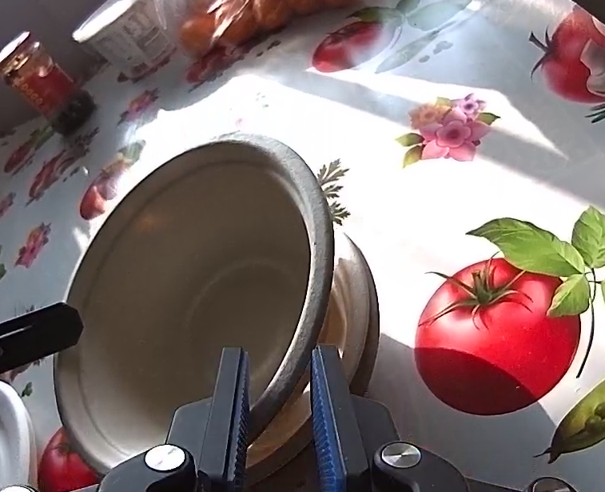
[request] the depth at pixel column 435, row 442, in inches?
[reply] 6.8 in
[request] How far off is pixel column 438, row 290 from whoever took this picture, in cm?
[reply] 20.9 cm
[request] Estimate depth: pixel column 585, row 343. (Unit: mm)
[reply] 163 mm
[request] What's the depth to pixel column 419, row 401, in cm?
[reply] 18.5 cm
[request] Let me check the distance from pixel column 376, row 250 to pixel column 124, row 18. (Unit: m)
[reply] 0.417 m
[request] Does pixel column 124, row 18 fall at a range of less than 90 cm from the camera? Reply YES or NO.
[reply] YES
